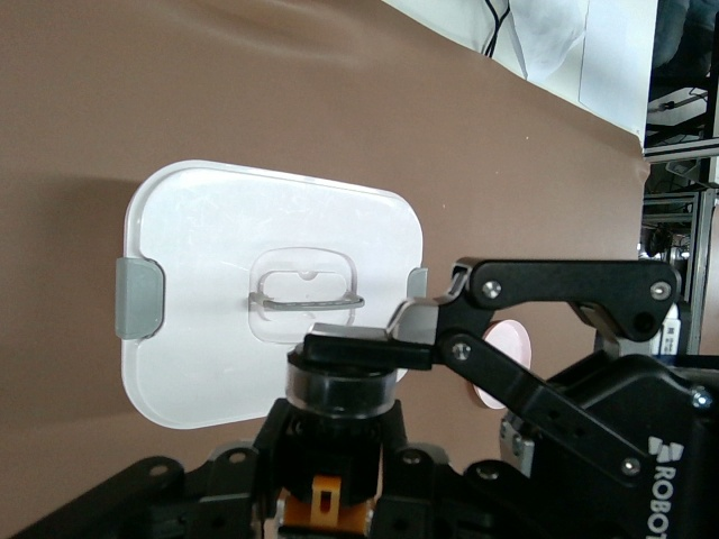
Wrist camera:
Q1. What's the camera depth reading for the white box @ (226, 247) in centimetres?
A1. Approximately 38.7 cm.

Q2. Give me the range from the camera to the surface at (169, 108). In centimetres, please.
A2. Approximately 48.8 cm.

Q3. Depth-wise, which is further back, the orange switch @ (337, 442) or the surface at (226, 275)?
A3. The surface at (226, 275).

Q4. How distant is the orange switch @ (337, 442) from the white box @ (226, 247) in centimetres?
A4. Approximately 29.4 cm.

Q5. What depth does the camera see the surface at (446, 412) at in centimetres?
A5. Approximately 81.5 cm.

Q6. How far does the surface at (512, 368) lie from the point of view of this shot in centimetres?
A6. Approximately 13.4 cm.

